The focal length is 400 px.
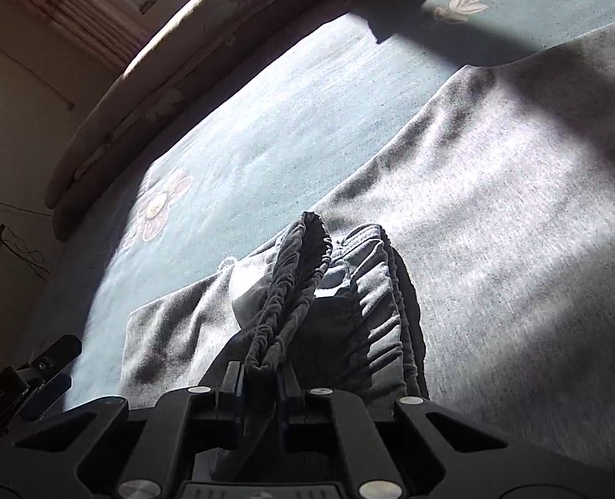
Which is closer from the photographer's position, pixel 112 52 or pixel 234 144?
pixel 234 144

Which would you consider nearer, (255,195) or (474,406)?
(474,406)

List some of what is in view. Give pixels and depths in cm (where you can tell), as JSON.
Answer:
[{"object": "gathered elastic waistband", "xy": [291, 285]}, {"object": "sweatpants", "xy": [522, 165], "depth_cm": 20.3}]

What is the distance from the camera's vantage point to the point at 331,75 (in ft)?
1.56

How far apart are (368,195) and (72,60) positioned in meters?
2.71

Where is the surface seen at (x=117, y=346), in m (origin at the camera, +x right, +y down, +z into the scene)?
(-0.215, 0.109, 0.423)

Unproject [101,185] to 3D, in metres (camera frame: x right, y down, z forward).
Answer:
(-0.633, -0.208, 1.148)

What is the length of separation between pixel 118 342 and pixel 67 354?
19.9cm

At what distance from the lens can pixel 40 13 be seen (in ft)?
6.18

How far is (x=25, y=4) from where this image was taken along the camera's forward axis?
1.81 m

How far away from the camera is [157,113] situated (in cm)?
100.8

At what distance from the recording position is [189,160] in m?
0.65

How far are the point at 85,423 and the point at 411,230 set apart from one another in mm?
200

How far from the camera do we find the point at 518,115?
0.22 m

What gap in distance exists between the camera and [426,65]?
350 mm

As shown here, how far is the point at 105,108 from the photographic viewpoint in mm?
1030

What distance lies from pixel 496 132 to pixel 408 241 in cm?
9.3

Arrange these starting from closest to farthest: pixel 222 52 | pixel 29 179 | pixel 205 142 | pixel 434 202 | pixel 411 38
1. pixel 434 202
2. pixel 411 38
3. pixel 205 142
4. pixel 222 52
5. pixel 29 179
